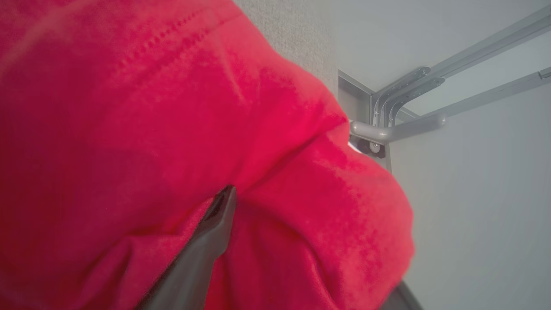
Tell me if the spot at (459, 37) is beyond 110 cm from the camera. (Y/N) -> N.
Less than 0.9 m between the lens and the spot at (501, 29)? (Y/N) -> Y.
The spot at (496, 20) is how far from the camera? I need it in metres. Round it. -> About 0.40 m from the camera.
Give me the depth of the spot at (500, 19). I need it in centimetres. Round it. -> It's roughly 40 cm from the lens.
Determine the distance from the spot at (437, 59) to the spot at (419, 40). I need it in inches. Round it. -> Approximately 3 in.
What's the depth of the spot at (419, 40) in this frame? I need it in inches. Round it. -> Somewhere near 19 in.
